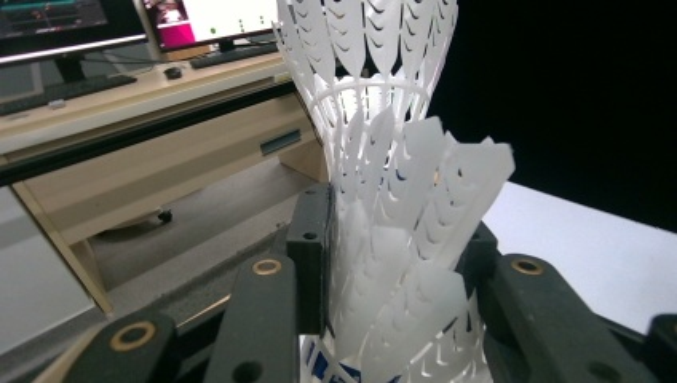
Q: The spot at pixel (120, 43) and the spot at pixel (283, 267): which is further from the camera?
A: spot at pixel (120, 43)
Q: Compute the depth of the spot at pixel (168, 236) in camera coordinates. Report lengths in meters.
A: 1.69
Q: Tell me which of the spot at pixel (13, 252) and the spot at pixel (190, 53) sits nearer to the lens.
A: spot at pixel (13, 252)
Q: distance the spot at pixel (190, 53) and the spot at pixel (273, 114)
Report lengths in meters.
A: 0.50
